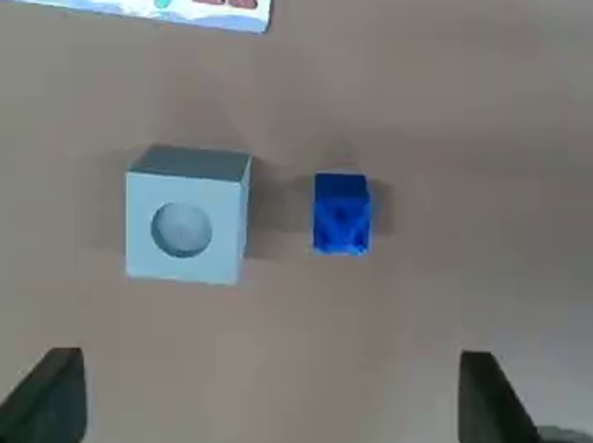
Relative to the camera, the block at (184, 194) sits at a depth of 0.50 metres.
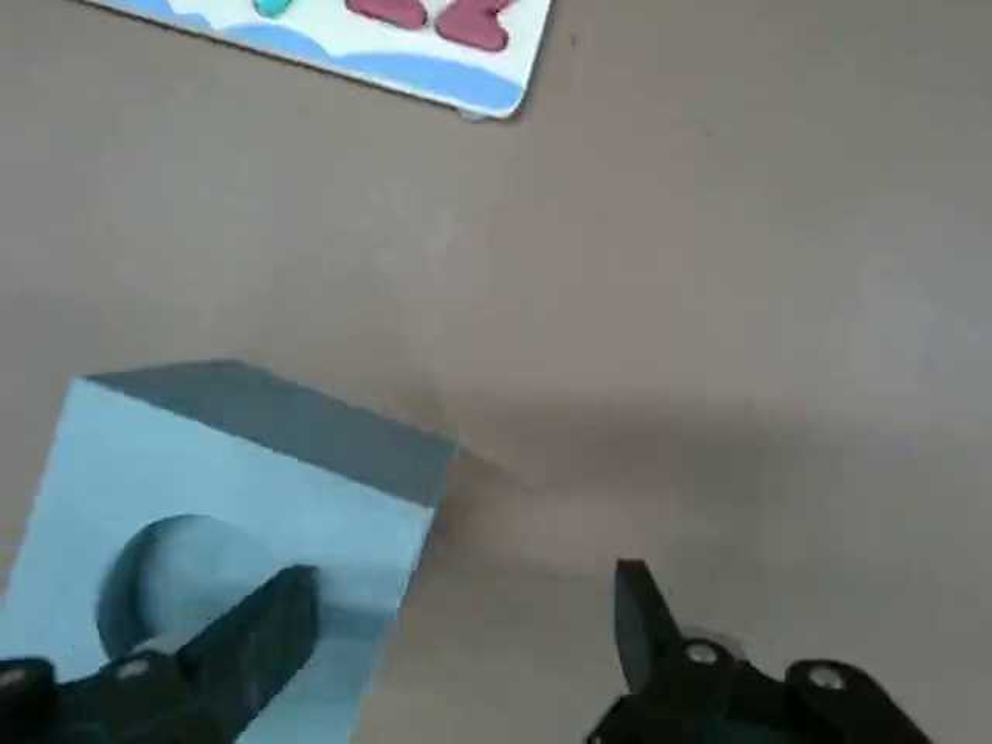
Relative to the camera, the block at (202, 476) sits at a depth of 0.14 metres.
